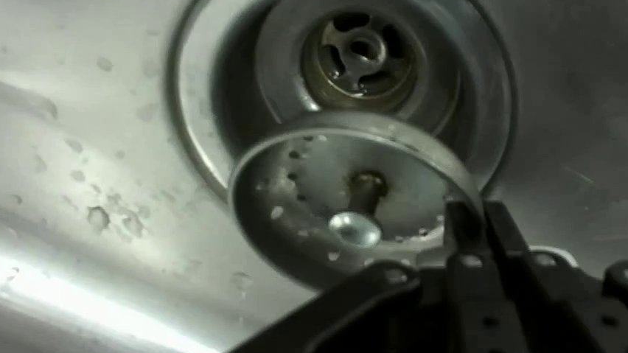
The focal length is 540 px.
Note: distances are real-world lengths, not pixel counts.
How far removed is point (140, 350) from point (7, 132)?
0.307 feet

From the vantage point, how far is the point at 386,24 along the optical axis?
17.3cm

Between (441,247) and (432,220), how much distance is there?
12 mm

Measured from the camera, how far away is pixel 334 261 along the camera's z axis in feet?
0.629

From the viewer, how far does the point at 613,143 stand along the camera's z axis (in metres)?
0.163

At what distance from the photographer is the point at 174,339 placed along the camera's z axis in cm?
22.1

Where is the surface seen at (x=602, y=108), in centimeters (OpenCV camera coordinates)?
(8.9, -2.1, 15.8)

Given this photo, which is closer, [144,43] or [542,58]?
[542,58]

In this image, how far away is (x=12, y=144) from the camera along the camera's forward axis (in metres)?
0.210

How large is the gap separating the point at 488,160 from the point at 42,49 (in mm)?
151

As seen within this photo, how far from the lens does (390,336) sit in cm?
11.8

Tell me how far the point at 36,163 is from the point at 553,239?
0.192m

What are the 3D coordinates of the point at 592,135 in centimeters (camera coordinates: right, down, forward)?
(8.8, -1.3, 16.3)

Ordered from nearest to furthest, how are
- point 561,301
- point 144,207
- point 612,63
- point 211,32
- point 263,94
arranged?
point 561,301, point 612,63, point 211,32, point 263,94, point 144,207

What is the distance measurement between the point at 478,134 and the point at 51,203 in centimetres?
16.3

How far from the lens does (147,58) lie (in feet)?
0.599

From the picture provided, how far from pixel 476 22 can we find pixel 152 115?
113 mm

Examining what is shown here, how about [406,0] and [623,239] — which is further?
[623,239]

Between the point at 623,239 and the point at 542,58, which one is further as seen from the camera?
the point at 623,239

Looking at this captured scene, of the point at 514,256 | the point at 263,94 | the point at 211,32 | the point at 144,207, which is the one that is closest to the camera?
the point at 514,256

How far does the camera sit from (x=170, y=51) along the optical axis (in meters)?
0.180

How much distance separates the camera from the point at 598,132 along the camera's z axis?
16.2cm

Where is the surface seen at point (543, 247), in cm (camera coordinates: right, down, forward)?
(8.4, 2.6, 19.1)
